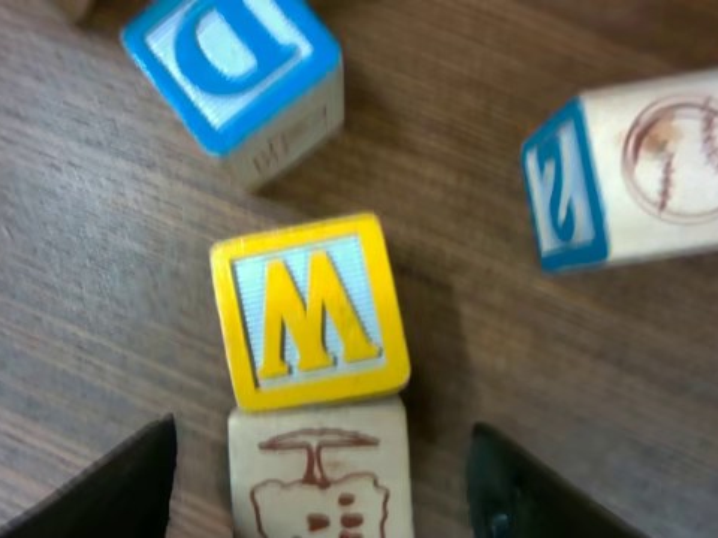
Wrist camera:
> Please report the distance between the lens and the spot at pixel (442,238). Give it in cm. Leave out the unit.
11.3
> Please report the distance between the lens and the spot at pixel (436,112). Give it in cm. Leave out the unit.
11.4
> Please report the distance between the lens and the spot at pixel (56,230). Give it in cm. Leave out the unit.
11.1
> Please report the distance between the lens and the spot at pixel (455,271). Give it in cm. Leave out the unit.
11.2
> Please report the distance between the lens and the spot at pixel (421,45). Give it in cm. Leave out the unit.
11.5
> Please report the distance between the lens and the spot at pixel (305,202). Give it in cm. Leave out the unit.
11.2
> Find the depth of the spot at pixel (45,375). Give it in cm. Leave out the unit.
10.9
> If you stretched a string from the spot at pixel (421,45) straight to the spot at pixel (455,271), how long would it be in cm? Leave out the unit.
5.4
